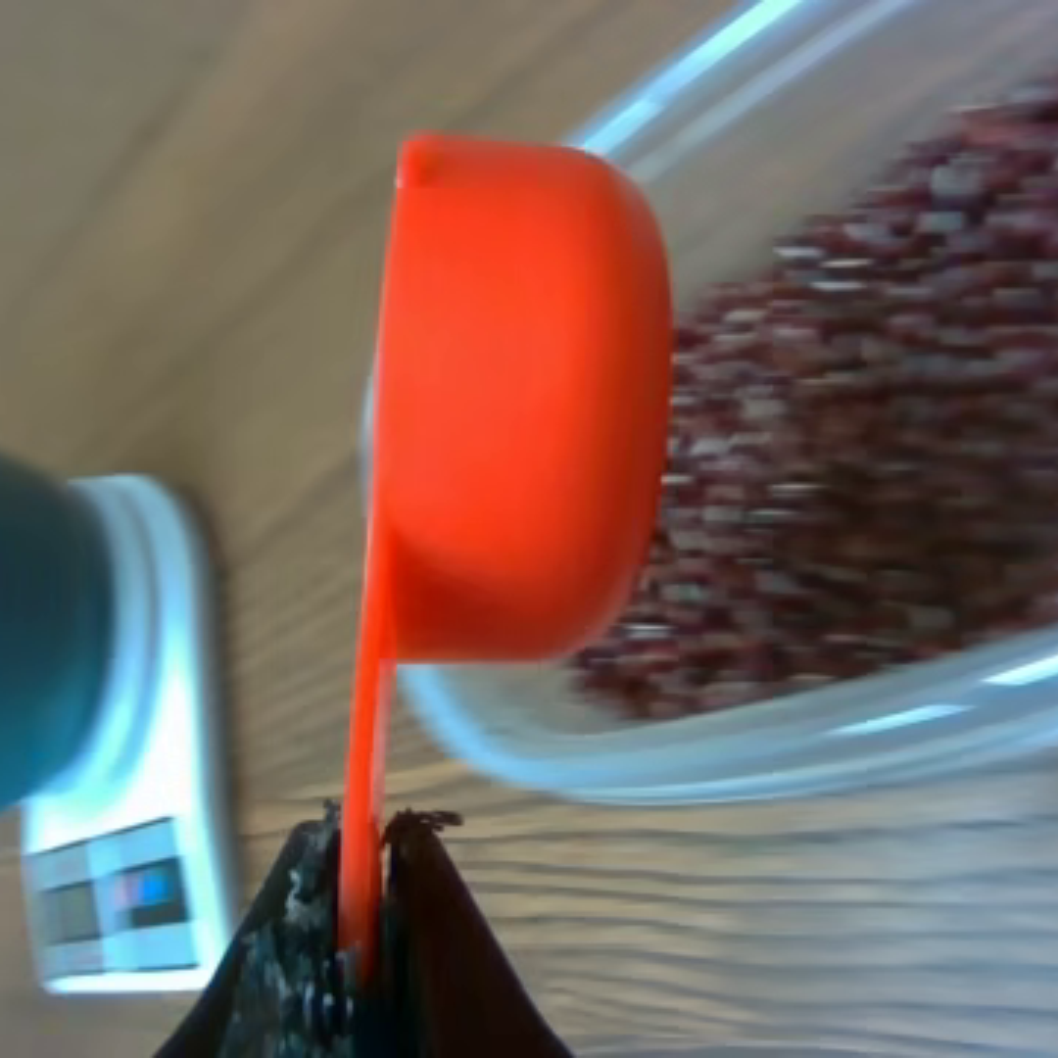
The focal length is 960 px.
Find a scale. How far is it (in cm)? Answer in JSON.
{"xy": [124, 821], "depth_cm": 38.6}
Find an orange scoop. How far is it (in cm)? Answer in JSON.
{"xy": [524, 327], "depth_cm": 9.5}
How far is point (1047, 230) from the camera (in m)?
0.153
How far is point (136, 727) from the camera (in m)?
0.377
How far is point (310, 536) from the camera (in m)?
0.356
